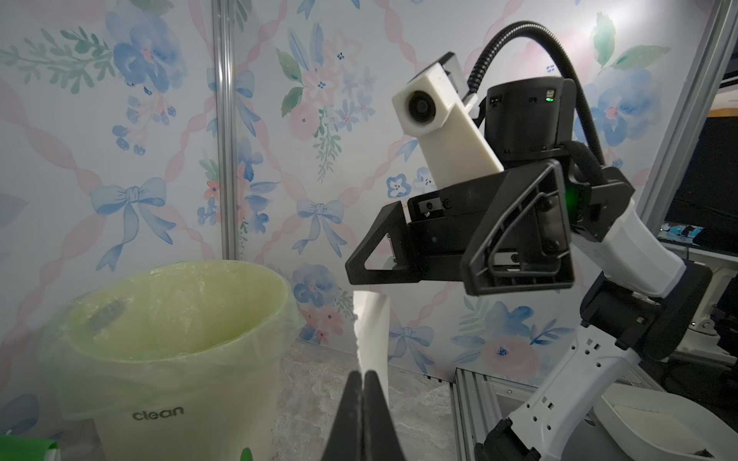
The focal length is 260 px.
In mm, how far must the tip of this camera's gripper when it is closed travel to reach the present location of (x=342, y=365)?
669

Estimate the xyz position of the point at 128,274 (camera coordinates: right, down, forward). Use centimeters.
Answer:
(-50.1, 7.8, 55.1)

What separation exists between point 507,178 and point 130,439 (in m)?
0.455

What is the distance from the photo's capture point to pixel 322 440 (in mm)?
511

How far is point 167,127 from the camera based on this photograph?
58.3 centimetres

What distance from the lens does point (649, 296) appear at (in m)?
0.335

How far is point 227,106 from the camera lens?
69.8 cm

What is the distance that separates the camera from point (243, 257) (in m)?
0.836

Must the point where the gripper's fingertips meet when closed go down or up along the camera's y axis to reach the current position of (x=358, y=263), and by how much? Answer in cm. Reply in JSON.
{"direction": "up", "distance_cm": 3.2}

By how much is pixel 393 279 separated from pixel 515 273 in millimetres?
89

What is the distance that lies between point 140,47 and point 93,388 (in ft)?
1.883

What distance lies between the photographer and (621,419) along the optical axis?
0.557 meters

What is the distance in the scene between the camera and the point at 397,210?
210 mm

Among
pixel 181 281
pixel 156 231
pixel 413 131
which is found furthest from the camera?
pixel 156 231

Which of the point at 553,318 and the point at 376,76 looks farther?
the point at 553,318

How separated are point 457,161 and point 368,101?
1.677ft

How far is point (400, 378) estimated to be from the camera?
679 mm

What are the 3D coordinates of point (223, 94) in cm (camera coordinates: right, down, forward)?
(-37.1, -35.0, 68.5)

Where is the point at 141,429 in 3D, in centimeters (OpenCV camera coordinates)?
(-24.9, 20.4, 28.9)

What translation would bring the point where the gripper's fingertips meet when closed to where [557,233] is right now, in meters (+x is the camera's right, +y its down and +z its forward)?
(0.107, -0.051, 0.047)

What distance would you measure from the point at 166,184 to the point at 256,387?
0.502 m

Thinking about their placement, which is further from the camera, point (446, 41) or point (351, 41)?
point (351, 41)

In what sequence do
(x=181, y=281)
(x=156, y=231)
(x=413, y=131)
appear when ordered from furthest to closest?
(x=156, y=231) → (x=181, y=281) → (x=413, y=131)

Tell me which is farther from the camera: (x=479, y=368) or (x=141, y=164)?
(x=479, y=368)

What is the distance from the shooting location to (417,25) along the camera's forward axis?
21.98 inches

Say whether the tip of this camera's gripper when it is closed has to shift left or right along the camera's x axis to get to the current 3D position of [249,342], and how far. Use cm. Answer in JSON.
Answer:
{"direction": "left", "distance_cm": 13.6}

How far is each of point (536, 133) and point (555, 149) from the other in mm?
27
